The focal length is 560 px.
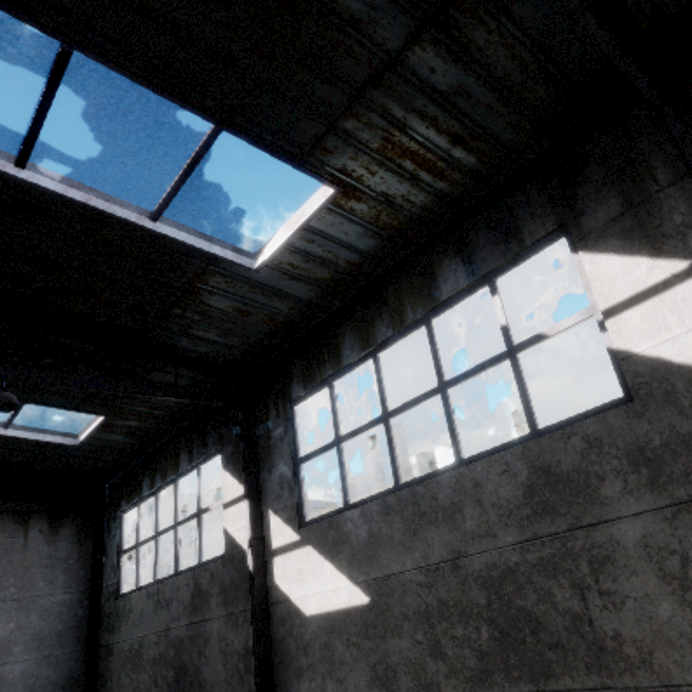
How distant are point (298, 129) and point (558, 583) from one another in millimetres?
5301

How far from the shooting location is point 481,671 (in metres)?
5.77

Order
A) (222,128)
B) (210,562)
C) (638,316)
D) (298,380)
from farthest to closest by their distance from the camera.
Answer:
(210,562) → (298,380) → (222,128) → (638,316)

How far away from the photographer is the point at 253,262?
7980 millimetres

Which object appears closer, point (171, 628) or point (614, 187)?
point (614, 187)

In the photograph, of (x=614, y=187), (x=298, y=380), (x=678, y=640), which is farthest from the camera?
(x=298, y=380)

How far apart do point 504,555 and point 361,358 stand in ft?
11.7

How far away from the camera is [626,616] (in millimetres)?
4712

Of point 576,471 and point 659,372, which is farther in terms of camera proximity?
point 576,471

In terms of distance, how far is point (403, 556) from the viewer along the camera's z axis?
6933 millimetres

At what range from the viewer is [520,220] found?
6365 millimetres

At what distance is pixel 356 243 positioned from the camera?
7607 mm

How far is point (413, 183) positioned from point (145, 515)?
32.3 m

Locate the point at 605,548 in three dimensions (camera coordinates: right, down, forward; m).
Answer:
(2.40, 1.86, 4.95)

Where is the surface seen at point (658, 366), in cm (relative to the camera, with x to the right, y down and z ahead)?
(285, 19, 485)

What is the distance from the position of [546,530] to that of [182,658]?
858cm

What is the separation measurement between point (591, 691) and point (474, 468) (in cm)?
235

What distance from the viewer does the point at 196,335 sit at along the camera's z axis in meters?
9.51

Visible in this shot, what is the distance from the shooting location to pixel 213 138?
20.1ft

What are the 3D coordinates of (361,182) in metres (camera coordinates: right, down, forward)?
(0.21, -1.96, 6.63)

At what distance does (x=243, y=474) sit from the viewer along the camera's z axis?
1040 cm

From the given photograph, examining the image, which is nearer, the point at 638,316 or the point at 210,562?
the point at 638,316

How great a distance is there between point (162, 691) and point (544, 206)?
11.5 m
